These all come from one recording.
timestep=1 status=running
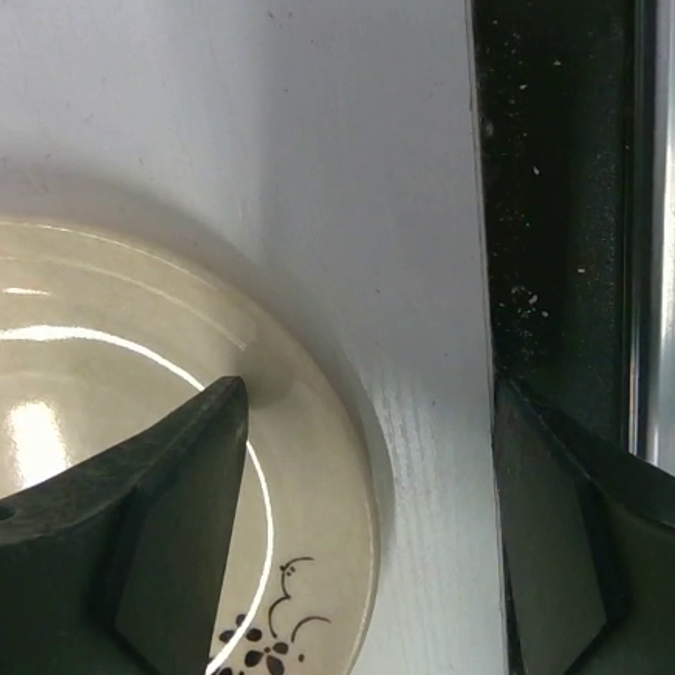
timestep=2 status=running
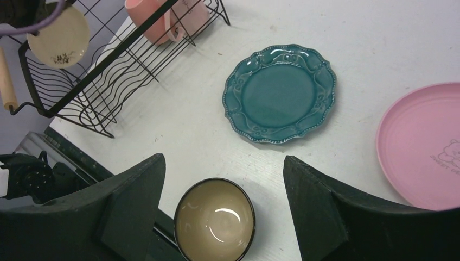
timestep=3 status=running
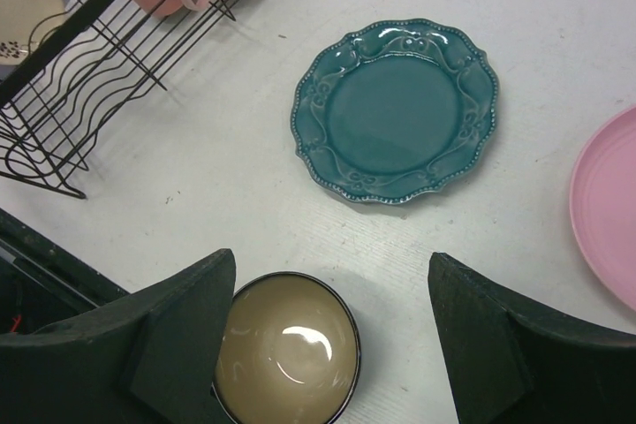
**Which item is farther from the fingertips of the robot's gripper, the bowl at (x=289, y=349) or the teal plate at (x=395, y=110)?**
teal plate

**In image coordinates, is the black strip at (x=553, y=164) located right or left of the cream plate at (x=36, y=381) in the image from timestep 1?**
right

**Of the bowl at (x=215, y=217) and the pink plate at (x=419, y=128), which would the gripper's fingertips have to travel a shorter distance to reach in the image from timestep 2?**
bowl

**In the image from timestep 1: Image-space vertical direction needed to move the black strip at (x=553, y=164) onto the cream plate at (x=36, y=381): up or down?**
down

